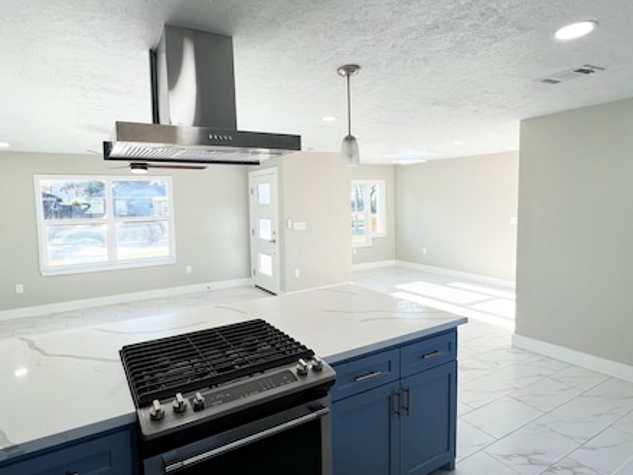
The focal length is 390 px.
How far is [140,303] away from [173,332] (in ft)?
14.2

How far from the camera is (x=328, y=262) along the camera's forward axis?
631 cm

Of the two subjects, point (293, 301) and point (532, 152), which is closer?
point (293, 301)

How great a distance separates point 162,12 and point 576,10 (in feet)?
5.79

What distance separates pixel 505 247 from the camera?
6849 millimetres

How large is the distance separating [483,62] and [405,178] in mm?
6260

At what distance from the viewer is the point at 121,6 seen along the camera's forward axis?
1478 millimetres

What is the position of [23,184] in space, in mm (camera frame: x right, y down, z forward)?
(-4077, -743, 5034)

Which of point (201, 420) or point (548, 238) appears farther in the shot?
point (548, 238)

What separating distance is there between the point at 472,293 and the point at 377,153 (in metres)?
2.71

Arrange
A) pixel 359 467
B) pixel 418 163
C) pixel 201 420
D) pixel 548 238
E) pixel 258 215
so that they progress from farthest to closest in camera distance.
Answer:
pixel 418 163, pixel 258 215, pixel 548 238, pixel 359 467, pixel 201 420

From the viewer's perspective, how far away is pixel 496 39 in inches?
79.7

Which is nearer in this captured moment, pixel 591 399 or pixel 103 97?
pixel 103 97

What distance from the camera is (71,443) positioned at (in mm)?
1141

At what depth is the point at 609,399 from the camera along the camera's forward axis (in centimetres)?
318

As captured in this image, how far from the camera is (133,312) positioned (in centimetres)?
533

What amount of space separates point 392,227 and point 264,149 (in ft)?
24.1

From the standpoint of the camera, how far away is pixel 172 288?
245 inches

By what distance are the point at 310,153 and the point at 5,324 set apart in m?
4.90

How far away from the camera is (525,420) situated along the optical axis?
2.88 meters

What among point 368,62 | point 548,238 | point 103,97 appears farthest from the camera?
point 548,238

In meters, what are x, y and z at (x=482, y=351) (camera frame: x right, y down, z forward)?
(1.67, 1.16, 4.12)

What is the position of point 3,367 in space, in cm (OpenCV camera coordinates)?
(-130, 54, 151)
